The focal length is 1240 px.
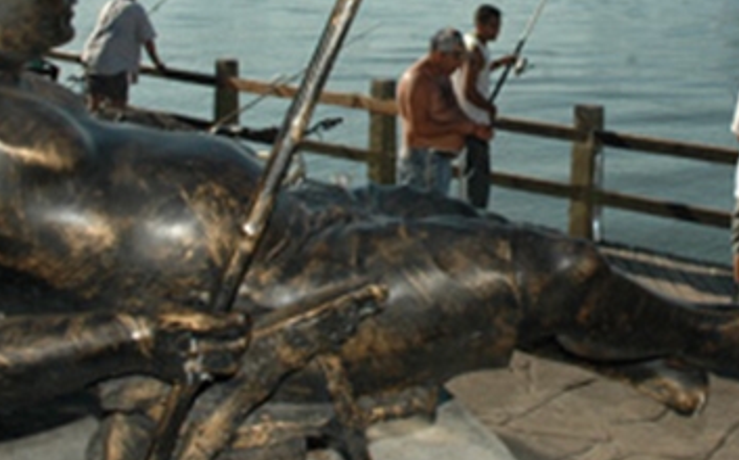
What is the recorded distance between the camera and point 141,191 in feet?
8.31

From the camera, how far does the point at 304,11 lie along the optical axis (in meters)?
63.1

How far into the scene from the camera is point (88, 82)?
11.5 meters

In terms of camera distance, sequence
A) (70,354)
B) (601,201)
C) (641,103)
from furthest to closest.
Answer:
(641,103), (601,201), (70,354)

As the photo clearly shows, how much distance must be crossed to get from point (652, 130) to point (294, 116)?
25521 millimetres

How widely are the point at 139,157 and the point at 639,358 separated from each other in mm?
1208

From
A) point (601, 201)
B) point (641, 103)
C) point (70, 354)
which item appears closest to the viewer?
point (70, 354)

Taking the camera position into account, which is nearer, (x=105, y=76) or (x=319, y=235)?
(x=319, y=235)

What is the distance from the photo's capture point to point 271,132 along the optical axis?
19.6 feet

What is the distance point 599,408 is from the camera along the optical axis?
4.78 meters

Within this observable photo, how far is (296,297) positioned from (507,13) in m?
68.2

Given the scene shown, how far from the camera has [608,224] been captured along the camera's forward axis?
18.0 meters

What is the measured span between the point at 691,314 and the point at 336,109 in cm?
2024

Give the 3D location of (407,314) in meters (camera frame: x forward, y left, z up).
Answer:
(2.62, -0.08, -0.18)

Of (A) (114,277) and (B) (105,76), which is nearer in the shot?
(A) (114,277)

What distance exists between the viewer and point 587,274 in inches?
104

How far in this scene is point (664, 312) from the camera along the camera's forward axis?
2.81m

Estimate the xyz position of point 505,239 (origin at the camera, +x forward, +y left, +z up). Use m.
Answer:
(2.69, -0.29, -0.02)

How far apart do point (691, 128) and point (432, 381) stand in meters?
25.8

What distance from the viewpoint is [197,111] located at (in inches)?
1072

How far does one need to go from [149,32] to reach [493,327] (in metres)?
9.66

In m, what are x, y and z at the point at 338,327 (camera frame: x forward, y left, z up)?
(2.43, 0.06, -0.19)

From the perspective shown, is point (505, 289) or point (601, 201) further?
point (601, 201)
